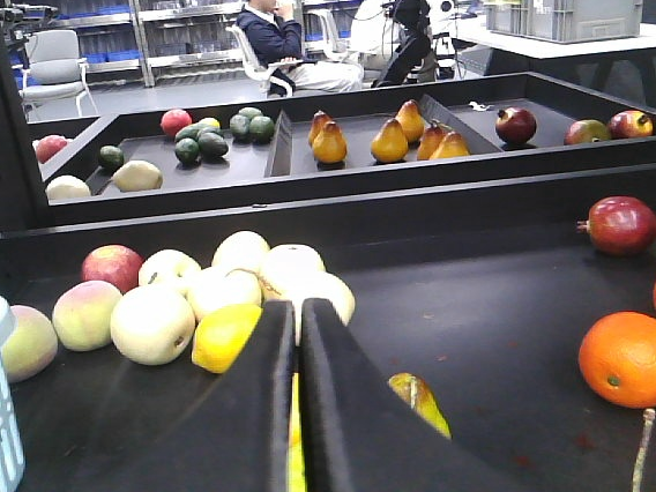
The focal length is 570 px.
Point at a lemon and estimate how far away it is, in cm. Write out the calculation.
Location: (224, 335)
Opposite edges: (203, 367), (239, 303)
Size in pixels = √((239 − 203)² + (367 − 303)²) = 73 px
Actual size ≈ 7.1 cm
Distance from the camera = focal length × actual size / size in pixels = 570 × 7.1 / 73 = 55.4 cm
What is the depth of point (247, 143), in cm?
144.1
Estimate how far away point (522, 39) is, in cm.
235.9
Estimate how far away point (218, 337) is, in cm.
55.9
